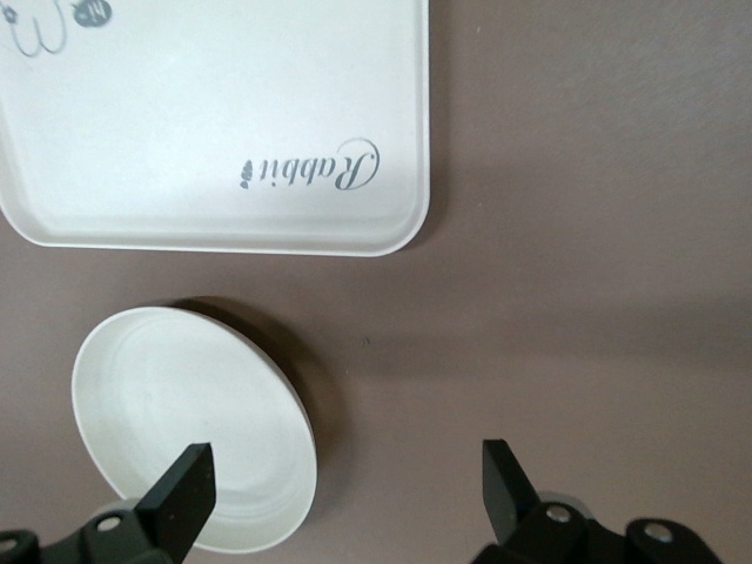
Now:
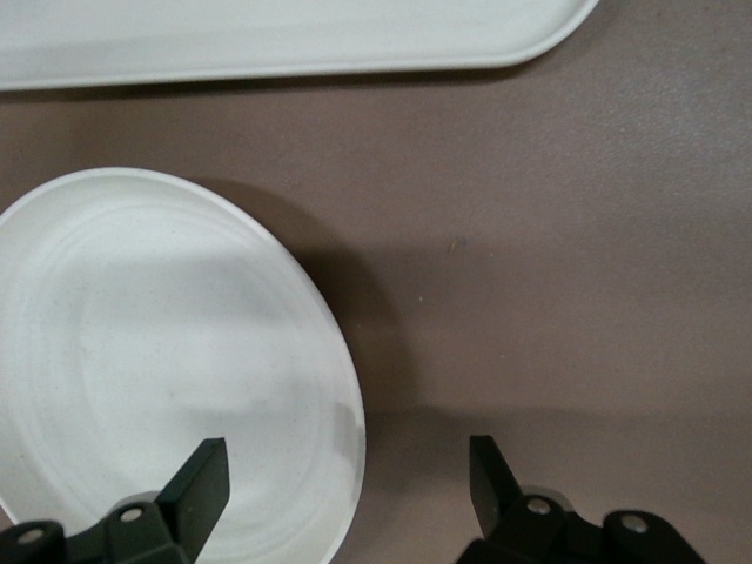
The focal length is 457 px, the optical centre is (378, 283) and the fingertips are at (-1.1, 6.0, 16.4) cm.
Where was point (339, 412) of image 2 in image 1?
[304, 436]
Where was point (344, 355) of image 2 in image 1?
[301, 405]
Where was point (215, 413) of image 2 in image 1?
[233, 432]
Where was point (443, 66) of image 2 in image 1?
[339, 256]
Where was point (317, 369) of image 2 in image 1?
[289, 411]
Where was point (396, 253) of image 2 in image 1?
[329, 344]
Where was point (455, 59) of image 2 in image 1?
[346, 252]
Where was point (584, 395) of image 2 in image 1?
[444, 427]
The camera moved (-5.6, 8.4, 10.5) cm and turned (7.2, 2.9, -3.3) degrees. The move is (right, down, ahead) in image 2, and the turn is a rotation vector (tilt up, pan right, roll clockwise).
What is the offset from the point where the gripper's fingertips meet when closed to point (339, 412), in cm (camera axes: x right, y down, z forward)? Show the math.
Same point in image 1: (304, 436)
Lens distortion: small
With the camera's turn undone = (304, 436) rotated by (-7.2, -2.9, 3.3) degrees = (265, 499)
Parallax in y = 499 − 412 = 87 px
Pixels from centre = 499 − 283 = 216 px
Depth = (focal length × move down − pixels from centre × move ahead) / parallax = (457 × 8.4 − 216 × 10.5) / 87 = (3838.8 − 2268) / 87 = 1570.8 / 87 = 18.1 cm
Right of the camera = (x − centre x) × depth / focal length = (339 − 378) × 18.1 / 457 = -1.5 cm
Down from the camera = (y − centre y) × depth / focal length = (412 − 283) × 18.1 / 457 = 5.1 cm
From the fingertips = (right, down, depth) − fingertips = (-1.5, 5.1, 18.1) − (-1.1, 6.0, 16.4) = (-0.4, -0.9, 1.7) cm
Between the fingers? no
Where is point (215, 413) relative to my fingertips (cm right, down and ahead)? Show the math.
Same point in image 1: (233, 432)
Lens distortion: small
With the camera's turn undone = (233, 432) rotated by (-7.2, -2.9, 3.3) degrees = (188, 492)
Parallax in y = 492 − 413 = 79 px
Pixels from centre = 492 − 283 = 209 px
Depth = (focal length × move down − pixels from centre × move ahead) / parallax = (457 × 8.4 − 209 × 10.5) / 79 = (3838.8 − 2194.5) / 79 = 1644.3 / 79 = 20.8 cm
Right of the camera = (x − centre x) × depth / focal length = (215 − 378) × 20.8 / 457 = -7.4 cm
Down from the camera = (y − centre y) × depth / focal length = (413 − 283) × 20.8 / 457 = 5.9 cm
From the fingertips = (right, down, depth) − fingertips = (-7.4, 5.9, 20.8) − (-1.1, 6.0, 16.4) = (-6.3, -0.1, 4.4) cm
Between the fingers? no
